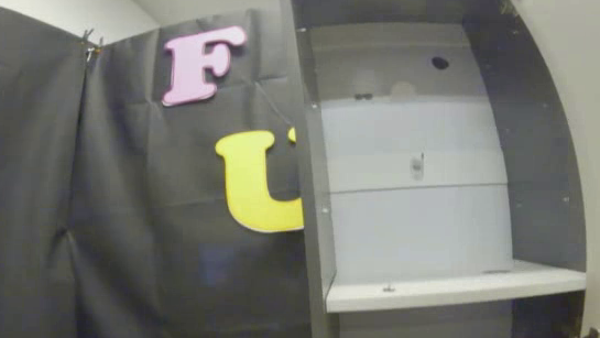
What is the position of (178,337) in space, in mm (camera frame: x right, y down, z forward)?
(-363, 549, 879)

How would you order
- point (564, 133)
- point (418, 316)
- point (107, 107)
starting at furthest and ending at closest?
1. point (107, 107)
2. point (418, 316)
3. point (564, 133)

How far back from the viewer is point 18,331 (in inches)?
24.94

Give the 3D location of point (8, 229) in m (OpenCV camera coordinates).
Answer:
(-0.820, 0.129, 0.732)

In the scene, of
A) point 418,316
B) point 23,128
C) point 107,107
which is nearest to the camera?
point 418,316

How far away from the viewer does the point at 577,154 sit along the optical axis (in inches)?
14.96

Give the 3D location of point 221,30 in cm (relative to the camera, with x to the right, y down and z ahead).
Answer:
(-27.3, -60.3, 120.2)

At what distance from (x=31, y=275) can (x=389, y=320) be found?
971 mm

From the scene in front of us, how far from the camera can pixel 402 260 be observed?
0.660 metres

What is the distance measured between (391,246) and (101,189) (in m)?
0.894

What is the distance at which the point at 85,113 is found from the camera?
110.5cm

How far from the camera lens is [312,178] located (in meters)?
0.412

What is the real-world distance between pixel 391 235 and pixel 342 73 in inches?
16.75

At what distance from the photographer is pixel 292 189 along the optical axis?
0.973m

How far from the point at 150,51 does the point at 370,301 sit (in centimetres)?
125.3

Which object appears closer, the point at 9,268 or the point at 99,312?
the point at 9,268

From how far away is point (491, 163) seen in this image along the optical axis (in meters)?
0.682

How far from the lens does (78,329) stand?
0.871 m

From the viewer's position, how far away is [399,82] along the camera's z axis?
764 mm

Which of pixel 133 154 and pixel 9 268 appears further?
pixel 133 154

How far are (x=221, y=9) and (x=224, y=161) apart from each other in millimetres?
2370

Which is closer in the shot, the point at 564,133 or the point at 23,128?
the point at 564,133

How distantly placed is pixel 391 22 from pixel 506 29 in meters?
0.323
